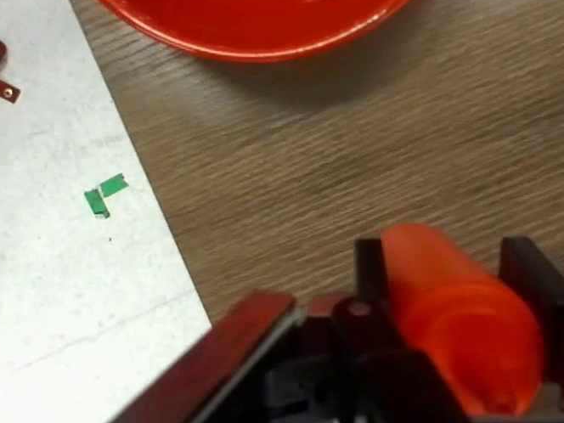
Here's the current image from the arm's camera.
Q1. Point to a red bowl.
A1. <254, 27>

Q2. If I'm looking through this camera, how far away is the spot at pixel <26, 302>? Answer in mm. Roughly is fine.
A2. The range from the camera to the spot at pixel <26, 302> is 1039 millimeters.

